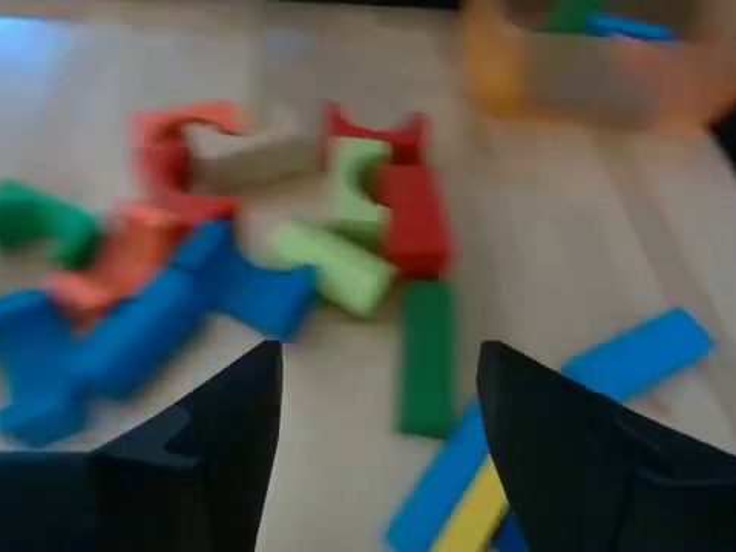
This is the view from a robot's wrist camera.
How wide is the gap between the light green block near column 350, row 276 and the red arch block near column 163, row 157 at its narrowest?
2.3 centimetres
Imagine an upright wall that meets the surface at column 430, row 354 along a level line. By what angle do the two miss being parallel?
89 deg
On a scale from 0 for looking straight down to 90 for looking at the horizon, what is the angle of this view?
34 deg
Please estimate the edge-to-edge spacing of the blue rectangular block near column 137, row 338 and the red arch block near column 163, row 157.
2.8 centimetres
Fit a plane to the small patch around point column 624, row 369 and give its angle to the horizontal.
3 deg
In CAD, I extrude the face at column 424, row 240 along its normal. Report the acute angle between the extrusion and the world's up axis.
1 deg
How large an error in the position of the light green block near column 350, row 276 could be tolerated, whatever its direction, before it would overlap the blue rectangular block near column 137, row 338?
3.8 centimetres
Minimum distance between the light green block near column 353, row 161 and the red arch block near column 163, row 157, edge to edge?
4.7 centimetres
